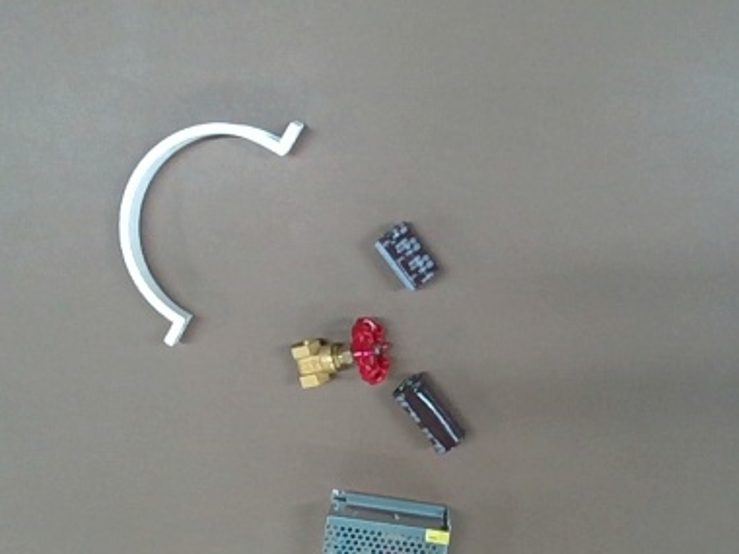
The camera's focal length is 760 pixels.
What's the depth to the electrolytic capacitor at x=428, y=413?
58.7 centimetres
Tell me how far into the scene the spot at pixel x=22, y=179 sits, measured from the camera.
60.4 centimetres
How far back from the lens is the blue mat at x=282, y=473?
The camera can't see the blue mat from here.
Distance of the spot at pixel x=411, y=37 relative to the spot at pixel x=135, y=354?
33.4 centimetres
